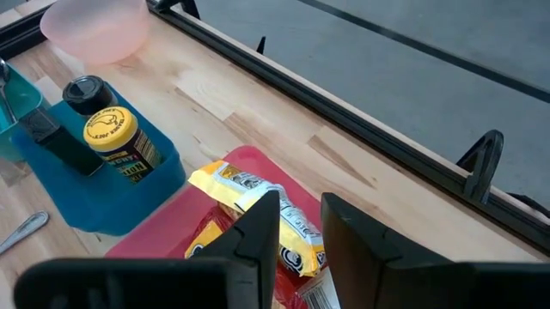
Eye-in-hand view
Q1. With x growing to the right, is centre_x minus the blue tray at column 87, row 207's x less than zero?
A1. no

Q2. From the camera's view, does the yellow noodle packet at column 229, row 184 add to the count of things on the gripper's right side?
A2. no

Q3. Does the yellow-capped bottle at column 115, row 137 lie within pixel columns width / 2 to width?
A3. no

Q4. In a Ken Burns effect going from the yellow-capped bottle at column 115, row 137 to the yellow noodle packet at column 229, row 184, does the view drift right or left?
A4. right

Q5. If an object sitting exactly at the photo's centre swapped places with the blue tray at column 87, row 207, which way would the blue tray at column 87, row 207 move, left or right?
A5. right

